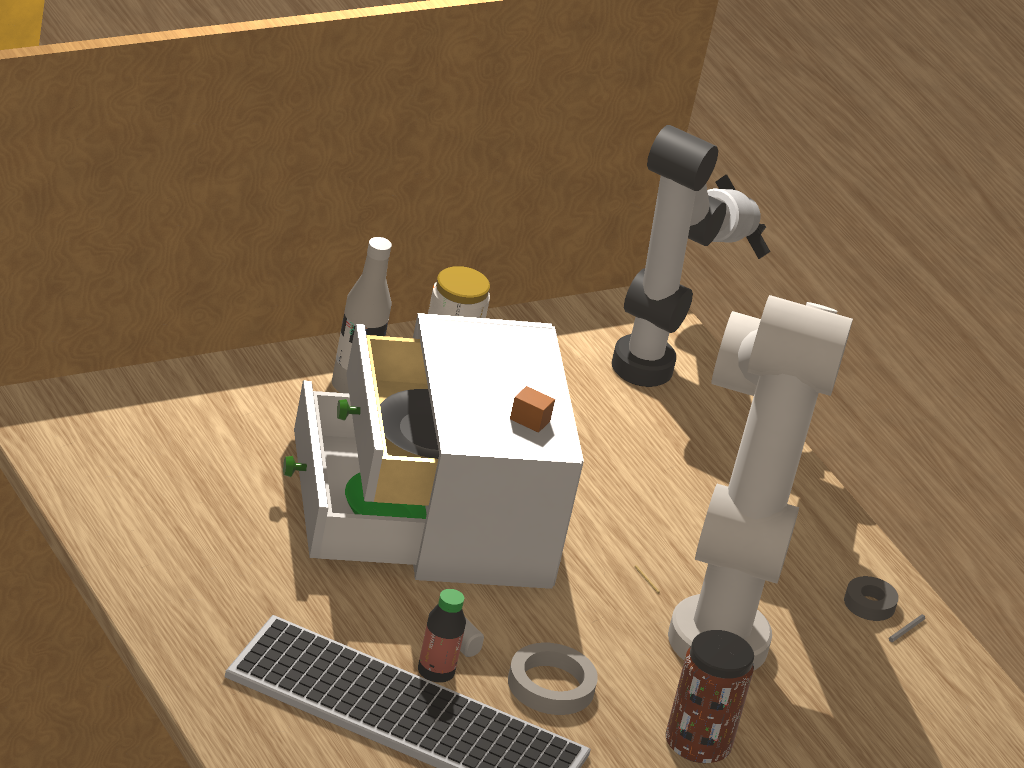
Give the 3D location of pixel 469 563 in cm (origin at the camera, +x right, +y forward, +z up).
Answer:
(-5.4, 503.9, -22.8)

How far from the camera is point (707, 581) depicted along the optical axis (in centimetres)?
497.2

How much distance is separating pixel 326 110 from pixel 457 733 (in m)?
0.94

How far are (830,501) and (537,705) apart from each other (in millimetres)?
657

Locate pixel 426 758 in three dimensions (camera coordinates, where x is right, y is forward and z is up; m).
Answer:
(-0.102, 4.756, -0.448)

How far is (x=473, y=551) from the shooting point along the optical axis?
502.8 cm

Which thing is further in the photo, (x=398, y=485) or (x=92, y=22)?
(x=92, y=22)

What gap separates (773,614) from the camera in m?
5.12

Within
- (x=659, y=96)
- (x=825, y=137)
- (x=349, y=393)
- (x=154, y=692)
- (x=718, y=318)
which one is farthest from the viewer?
(x=825, y=137)

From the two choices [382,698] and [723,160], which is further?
[723,160]

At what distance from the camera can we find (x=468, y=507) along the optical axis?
16.353 ft

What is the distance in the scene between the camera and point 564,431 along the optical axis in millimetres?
5013

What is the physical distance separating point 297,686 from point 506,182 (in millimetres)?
982

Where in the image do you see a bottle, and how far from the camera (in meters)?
(443, 638), 4.848 meters

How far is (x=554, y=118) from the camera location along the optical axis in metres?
5.47

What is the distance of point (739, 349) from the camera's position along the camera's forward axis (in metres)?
5.12

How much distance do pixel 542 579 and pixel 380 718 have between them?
37.3cm

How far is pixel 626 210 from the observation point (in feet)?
18.54
